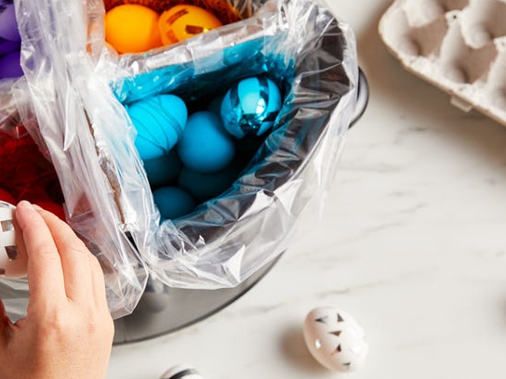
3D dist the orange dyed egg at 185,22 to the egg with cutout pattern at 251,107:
94 mm
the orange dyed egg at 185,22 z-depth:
806 mm
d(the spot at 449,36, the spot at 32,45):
367 mm
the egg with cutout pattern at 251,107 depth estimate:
765 mm
